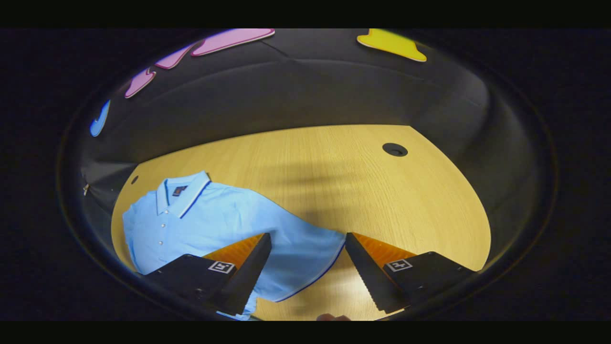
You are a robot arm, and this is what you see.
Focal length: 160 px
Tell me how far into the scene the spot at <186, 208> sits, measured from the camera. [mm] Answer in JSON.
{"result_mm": 220}
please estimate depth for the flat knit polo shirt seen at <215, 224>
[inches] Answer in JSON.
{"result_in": 8}
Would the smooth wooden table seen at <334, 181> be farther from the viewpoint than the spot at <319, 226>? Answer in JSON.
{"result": true}
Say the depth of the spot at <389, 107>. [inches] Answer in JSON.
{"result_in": 14}
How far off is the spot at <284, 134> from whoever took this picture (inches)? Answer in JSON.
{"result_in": 16}
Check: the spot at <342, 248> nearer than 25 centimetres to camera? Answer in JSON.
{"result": true}
